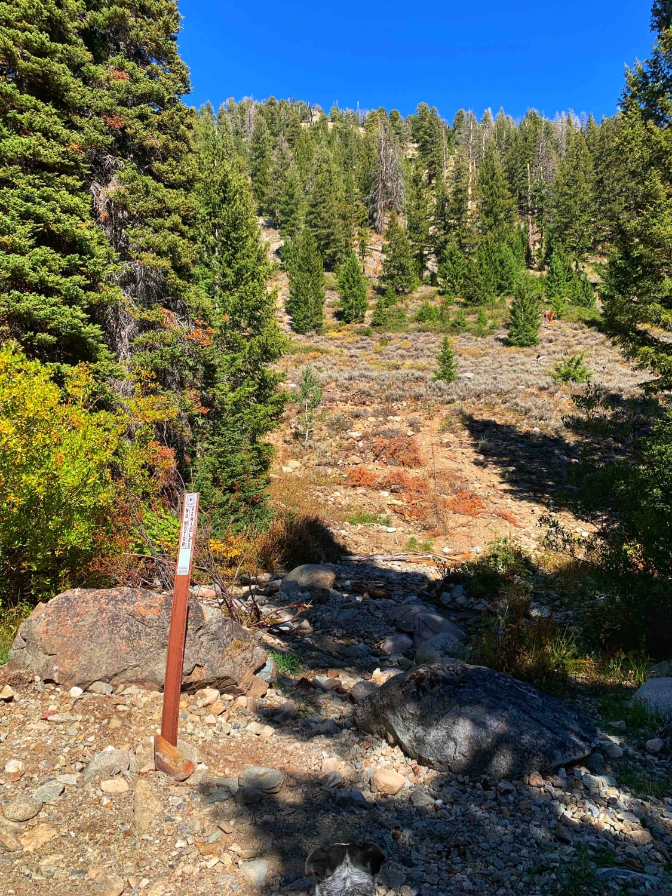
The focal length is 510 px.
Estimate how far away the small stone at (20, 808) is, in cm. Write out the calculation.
Edge pixels: (3, 807), (42, 807)
Physical span ≈ 25.3 cm
Span in the image = 42 − 3 = 39 px
Depth = focal length × physical span ÷ span in the image = 510 × 25.3 ÷ 39 = 330.8 cm
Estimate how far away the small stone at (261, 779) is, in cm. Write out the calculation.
Edge pixels: (238, 774), (283, 783)
Physical span ≈ 34.6 cm
Span in the image = √((283 − 238)² + (783 − 774)²) = 46 px
Depth = focal length × physical span ÷ span in the image = 510 × 34.6 ÷ 46 = 383.6 cm
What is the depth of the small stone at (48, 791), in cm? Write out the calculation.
Edge pixels: (34, 798), (64, 784)
Physical span ≈ 23.2 cm
Span in the image = √((64 − 34)² + (798 − 784)²) = 33 px
Depth = focal length × physical span ÷ span in the image = 510 × 23.2 ÷ 33 = 358.5 cm
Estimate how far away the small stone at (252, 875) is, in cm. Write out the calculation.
Edge pixels: (258, 858), (258, 888)
Physical span ≈ 18.5 cm
Span in the image = 888 − 858 = 30 px
Depth = focal length × physical span ÷ span in the image = 510 × 18.5 ÷ 30 = 314.5 cm
